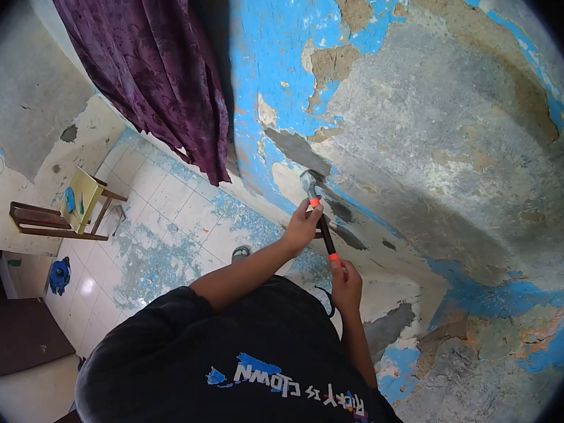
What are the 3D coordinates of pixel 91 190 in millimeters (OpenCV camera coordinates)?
(-1316, -163, 1070)

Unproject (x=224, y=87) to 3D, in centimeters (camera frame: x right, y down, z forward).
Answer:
(-11.3, -25.2, 37.8)

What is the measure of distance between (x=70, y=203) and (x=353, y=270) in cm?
184.8

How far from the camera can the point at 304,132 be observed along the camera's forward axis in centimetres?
38.1

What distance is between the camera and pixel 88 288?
132.5 cm

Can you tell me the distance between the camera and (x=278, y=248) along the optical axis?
0.43 metres

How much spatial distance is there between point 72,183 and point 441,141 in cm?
205.2

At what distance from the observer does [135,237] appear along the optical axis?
4.813 ft

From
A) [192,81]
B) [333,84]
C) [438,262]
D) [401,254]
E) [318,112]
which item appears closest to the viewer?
[333,84]

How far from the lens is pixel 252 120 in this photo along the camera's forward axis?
17.39 inches

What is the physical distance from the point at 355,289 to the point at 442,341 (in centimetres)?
39.3

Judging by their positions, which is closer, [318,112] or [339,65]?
[339,65]

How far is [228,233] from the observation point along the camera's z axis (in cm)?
149.6

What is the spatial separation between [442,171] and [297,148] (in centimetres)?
29.1

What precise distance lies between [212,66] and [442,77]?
0.36 m

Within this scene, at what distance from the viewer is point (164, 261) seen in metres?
1.42

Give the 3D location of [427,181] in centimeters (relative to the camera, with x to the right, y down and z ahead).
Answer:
(23.5, -4.9, 29.1)

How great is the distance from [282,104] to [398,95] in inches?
7.99

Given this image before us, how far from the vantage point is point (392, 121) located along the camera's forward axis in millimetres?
241

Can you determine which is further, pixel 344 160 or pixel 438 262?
pixel 438 262

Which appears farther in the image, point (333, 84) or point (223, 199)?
point (223, 199)

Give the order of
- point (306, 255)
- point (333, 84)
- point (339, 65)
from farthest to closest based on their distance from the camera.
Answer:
1. point (306, 255)
2. point (333, 84)
3. point (339, 65)

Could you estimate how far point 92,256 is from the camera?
4.577 ft
